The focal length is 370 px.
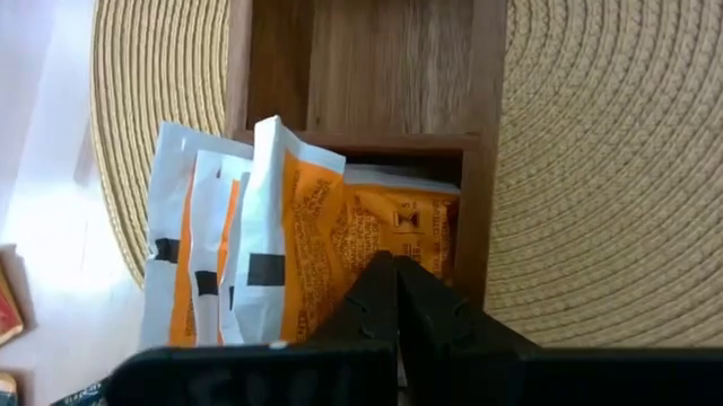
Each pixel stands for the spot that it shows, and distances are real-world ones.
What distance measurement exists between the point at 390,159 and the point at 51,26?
0.686ft

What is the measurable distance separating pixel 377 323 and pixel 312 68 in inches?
4.66

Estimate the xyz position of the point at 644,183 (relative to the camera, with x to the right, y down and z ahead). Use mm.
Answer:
(91, -8, 118)

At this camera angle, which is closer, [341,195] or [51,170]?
[341,195]

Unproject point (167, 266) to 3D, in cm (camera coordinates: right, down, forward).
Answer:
(-4.9, 1.5, 9.1)

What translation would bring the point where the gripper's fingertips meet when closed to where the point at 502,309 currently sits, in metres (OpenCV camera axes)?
(0.040, 0.019, 0.023)

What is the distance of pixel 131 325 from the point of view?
18.8 centimetres

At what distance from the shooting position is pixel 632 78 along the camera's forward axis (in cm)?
11.7

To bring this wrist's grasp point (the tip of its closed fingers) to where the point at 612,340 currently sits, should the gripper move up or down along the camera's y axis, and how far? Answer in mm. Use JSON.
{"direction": "down", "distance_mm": 26}

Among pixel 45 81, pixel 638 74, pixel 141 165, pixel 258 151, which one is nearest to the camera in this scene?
pixel 258 151

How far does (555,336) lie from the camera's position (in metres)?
0.128

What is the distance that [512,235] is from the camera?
131mm

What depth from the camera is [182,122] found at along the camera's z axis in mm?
168

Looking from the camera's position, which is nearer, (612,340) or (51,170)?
(612,340)

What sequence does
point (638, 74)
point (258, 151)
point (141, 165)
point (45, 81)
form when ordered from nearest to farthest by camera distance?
point (258, 151) < point (638, 74) < point (141, 165) < point (45, 81)

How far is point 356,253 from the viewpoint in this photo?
0.098m

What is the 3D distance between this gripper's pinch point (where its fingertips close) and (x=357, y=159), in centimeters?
3.7

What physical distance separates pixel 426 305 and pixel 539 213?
2.93 inches

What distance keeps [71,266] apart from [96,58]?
0.370 feet

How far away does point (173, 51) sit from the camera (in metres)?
0.168

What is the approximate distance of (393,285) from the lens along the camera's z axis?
0.083 metres

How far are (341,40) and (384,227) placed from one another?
0.287 ft

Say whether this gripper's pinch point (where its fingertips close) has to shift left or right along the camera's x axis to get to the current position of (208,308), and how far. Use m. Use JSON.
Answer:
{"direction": "left", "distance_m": 0.049}

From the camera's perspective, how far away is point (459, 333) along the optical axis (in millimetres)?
63

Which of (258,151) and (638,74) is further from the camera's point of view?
(638,74)

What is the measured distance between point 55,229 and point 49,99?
71mm

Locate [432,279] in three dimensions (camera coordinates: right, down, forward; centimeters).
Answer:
(1.6, 1.7, 8.6)
